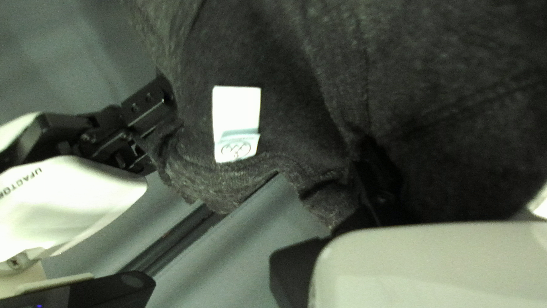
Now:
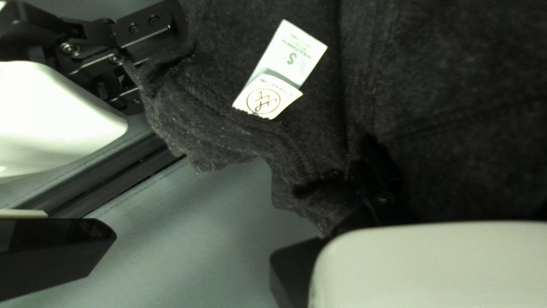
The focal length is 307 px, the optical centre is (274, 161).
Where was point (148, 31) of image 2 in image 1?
moved
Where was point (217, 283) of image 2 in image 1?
hidden
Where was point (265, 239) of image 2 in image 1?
hidden
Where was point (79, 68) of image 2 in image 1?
moved
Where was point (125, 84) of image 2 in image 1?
moved
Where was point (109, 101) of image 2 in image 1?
moved
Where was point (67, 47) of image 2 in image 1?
moved
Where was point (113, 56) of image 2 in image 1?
moved
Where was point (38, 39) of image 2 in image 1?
moved
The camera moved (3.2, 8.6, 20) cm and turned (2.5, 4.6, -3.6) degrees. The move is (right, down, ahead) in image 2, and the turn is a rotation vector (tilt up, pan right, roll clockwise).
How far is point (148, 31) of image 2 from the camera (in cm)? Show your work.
Same point in image 1: it moved, so can't triangulate
Depth ≈ 16.9 cm
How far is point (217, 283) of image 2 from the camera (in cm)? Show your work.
Same point in image 1: hidden, so can't triangulate
Depth ≈ 36.2 cm
